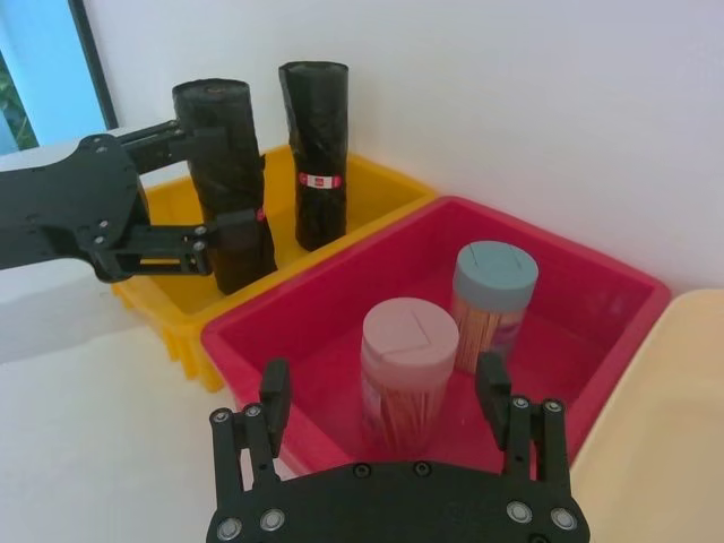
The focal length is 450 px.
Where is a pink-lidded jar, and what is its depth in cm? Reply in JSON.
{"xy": [408, 333], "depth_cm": 21.9}
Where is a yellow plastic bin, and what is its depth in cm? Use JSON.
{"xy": [179, 311], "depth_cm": 24.5}
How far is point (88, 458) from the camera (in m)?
0.25
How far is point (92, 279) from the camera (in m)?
0.37
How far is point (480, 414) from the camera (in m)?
0.28
